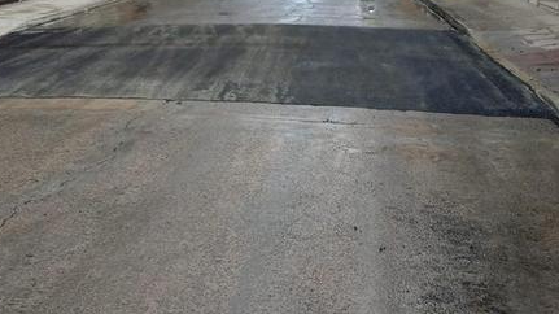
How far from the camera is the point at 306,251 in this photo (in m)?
4.52

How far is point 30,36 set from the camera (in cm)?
1269

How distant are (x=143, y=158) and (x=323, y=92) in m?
2.84

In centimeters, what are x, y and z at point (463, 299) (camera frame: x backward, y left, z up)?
(-400, -82, -63)

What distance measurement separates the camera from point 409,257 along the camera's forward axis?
4473mm

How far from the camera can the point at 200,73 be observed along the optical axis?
30.8 ft

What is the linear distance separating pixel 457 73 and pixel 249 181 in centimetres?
487

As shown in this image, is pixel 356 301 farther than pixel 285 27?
No

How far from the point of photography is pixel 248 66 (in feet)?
32.3

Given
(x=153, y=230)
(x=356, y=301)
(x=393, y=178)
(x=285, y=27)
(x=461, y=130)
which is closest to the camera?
(x=356, y=301)

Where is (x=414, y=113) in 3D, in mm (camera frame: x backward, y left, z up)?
(-7804, -1171, 377)

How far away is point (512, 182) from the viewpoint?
5863 mm

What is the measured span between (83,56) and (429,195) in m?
6.10

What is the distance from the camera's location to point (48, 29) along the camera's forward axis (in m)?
13.6

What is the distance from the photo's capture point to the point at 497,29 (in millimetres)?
13539

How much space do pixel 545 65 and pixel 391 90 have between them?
7.98 ft

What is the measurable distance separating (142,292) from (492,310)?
1538 mm

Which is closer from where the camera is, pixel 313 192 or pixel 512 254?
pixel 512 254

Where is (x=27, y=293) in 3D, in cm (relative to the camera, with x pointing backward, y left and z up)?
(-396, 111, -60)

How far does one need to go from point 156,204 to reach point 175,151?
3.85 ft

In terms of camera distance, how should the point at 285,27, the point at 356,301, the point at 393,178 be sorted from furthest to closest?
the point at 285,27 → the point at 393,178 → the point at 356,301

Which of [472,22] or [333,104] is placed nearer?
[333,104]

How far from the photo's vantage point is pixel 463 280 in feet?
13.8
